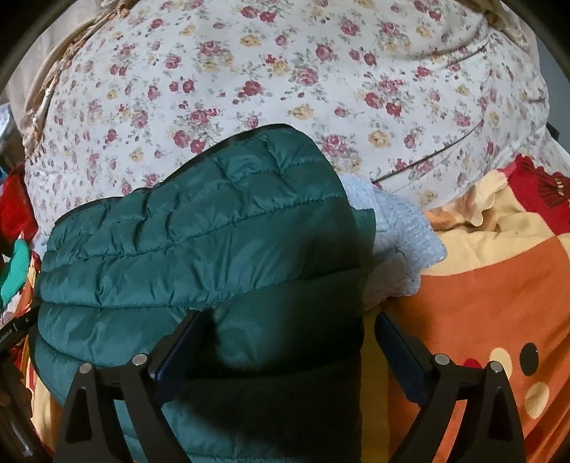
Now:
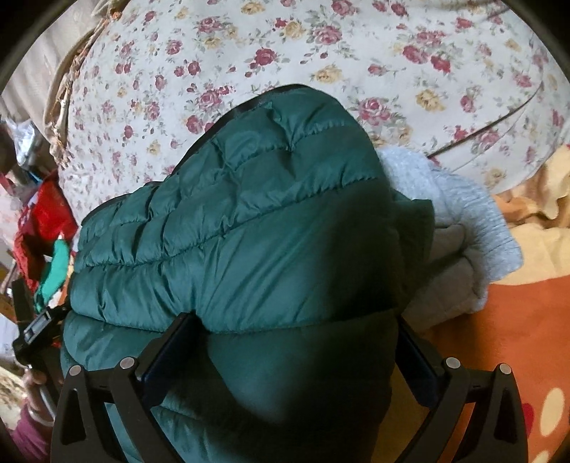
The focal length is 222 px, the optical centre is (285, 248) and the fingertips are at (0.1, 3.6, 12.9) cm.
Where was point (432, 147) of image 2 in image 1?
[376, 175]
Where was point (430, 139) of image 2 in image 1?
[375, 169]
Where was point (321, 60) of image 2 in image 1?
[298, 98]
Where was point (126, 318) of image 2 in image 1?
[125, 299]
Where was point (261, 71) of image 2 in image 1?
[247, 101]
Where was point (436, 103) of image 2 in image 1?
[384, 140]
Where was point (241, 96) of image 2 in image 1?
[227, 120]
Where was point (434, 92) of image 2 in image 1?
[384, 132]
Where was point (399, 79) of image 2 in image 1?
[358, 121]
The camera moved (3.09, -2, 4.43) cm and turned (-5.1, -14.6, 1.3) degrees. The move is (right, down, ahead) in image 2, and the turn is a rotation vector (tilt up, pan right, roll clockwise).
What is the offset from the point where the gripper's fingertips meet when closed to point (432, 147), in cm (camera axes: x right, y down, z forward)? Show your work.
Same point in image 1: (376, 175)
Lens distortion: too large to triangulate
Estimated depth: about 15.1 cm
Right of the camera: about 13.2 cm
Down from the camera: about -9.1 cm
Offset = (right, down, depth) - fingertips = (13.2, -9.1, 15.1) - (0.1, 3.6, 12.9) = (13.1, -12.7, 2.2) cm
Would the fingertips close on that exact spot? no
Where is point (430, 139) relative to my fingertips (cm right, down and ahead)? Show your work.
Same point in image 1: (375, 169)
Lens distortion: too large to triangulate
Estimated depth: about 14.8 cm
Right of the camera: about 12.9 cm
Down from the camera: about -9.7 cm
Offset = (right, down, depth) - fingertips = (12.9, -9.7, 14.8) - (0.1, 3.6, 12.9) = (12.8, -13.3, 1.9) cm
Would the fingertips close on that exact spot? no
